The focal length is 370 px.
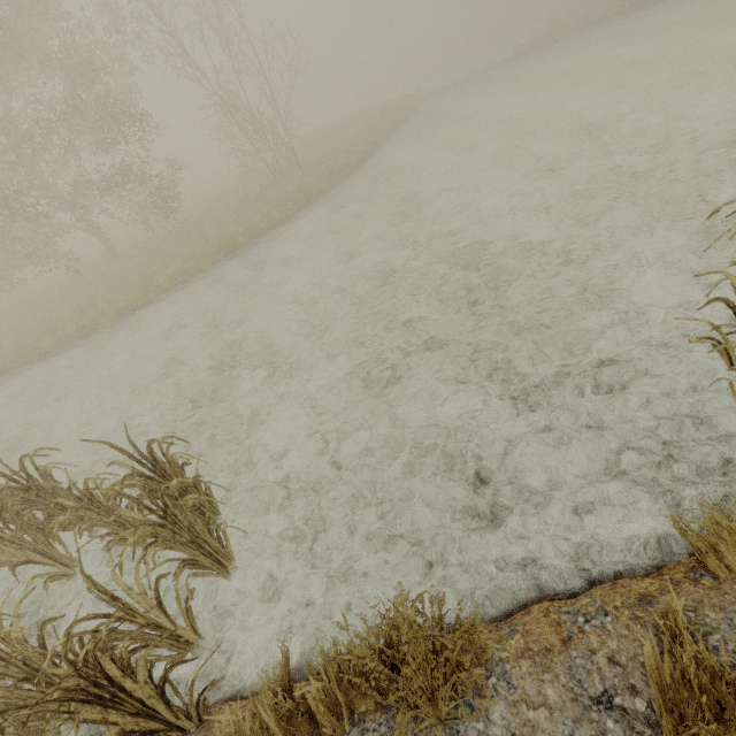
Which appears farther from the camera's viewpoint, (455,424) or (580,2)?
(580,2)

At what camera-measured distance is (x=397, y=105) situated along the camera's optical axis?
28.3 meters

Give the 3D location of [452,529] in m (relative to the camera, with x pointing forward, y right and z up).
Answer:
(3.40, 0.78, -1.49)

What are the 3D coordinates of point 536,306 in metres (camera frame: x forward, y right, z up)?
(5.39, 2.47, 0.90)

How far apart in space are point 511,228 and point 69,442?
32.6 feet

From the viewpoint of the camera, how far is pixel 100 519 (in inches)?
160

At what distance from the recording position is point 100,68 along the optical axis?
52.4ft

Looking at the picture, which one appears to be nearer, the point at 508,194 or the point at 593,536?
the point at 593,536

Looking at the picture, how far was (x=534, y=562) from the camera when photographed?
2957 millimetres

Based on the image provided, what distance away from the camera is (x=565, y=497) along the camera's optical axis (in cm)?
326

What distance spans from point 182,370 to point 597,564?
7.93 meters

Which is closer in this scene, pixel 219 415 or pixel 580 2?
pixel 219 415

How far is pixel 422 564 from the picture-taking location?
327 cm

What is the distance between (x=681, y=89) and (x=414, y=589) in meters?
14.8

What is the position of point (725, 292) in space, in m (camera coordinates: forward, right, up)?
(4.34, 4.21, 0.89)

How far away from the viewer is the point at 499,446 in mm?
3869

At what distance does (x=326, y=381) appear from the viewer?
231 inches

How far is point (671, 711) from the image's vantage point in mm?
1566

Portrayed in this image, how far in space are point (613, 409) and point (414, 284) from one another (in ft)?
14.2

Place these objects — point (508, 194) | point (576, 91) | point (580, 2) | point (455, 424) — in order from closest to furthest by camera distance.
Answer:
point (455, 424) < point (508, 194) < point (576, 91) < point (580, 2)

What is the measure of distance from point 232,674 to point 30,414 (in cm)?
957

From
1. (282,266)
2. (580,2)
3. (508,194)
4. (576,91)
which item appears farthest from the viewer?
(580,2)

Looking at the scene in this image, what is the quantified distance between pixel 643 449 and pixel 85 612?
611 centimetres
